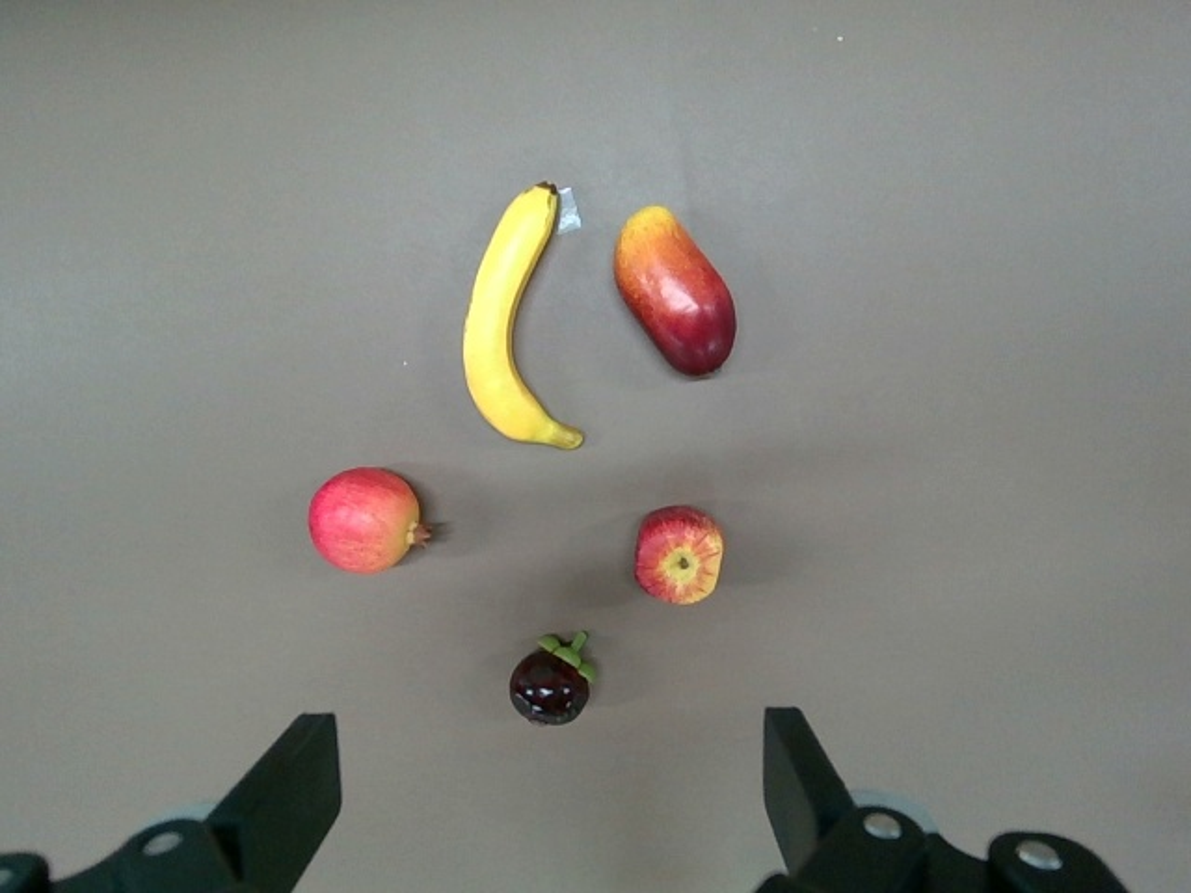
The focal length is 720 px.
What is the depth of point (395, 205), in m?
0.52
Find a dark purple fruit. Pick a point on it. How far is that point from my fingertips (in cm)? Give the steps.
Where the fingertips would meet: pixel (556, 727), depth ≈ 16.4 cm
Dark purple fruit: pixel (551, 679), depth ≈ 54.1 cm
Forward = object depth − fingertip depth = 54.1 − 16.4 = 37.7 cm
Right of the fingertips ≈ -2.7 cm
Down from the fingertips ≈ 10.7 cm
Total distance = √(forward² + right² + down²) = √(37.7² + (-2.7)² + 10.7²) = 39.3 cm
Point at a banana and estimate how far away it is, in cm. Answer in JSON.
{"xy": [510, 408], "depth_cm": 51.8}
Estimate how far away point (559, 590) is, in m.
0.57
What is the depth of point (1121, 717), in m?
0.58
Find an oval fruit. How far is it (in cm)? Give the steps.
Location: (680, 298)
Edge pixels: (626, 224), (724, 361)
Apparent size = √((724 − 626)² + (361 − 224)²) = 168 px
Actual size ≈ 11.5 cm
Distance = focal length × actual size ÷ apparent size = 720 × 11.5 ÷ 168 = 49.3 cm
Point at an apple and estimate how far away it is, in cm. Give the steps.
Location: (680, 538)
Edge pixels: (673, 603), (684, 507)
Apparent size = √((684 − 673)² + (603 − 507)²) = 97 px
Actual size ≈ 6.9 cm
Distance = focal length × actual size ÷ apparent size = 720 × 6.9 ÷ 97 = 51.2 cm
